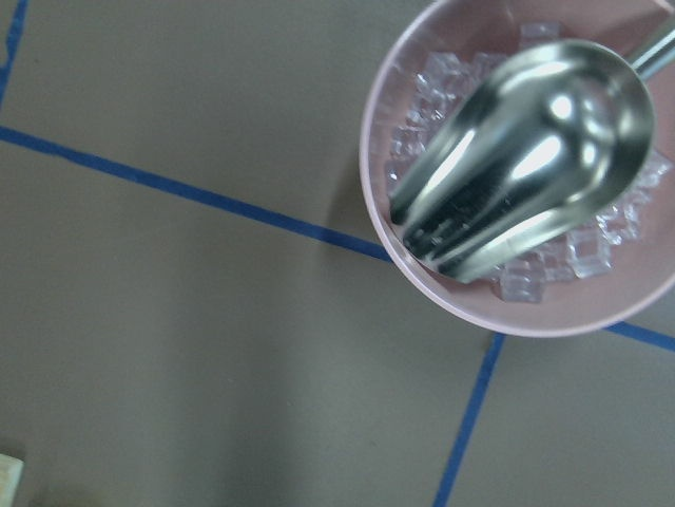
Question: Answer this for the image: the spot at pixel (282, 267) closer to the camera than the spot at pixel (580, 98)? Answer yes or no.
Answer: no

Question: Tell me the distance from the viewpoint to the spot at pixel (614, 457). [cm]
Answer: 37.1 centimeters

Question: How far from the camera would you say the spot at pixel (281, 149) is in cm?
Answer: 35.4 centimeters

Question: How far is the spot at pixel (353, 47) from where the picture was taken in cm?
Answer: 35.1 centimeters

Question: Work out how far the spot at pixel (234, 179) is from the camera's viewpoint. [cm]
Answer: 35.5 centimeters

